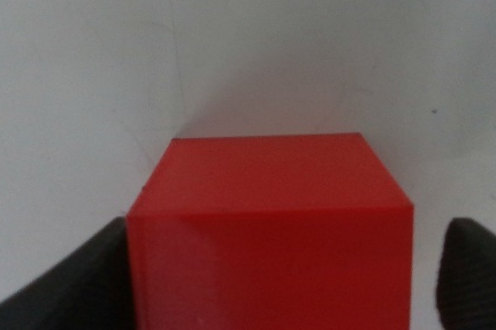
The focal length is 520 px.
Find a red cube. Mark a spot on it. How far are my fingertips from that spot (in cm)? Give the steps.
Where the fingertips would meet: pixel (286, 265), depth ≈ 11.9 cm
Red cube: pixel (271, 215), depth ≈ 8.6 cm
Forward = object depth - fingertip depth = 8.6 - 11.9 = -3.3 cm
Right of the fingertips ≈ -0.5 cm
Down from the fingertips ≈ -1.7 cm
Distance = sqrt(forward^2 + right^2 + down^2) = sqrt((-3.3)^2 + (-0.5)^2 + (-1.7)^2) = 3.7 cm
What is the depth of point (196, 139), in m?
0.131
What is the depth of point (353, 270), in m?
0.089
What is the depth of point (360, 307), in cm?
9.1
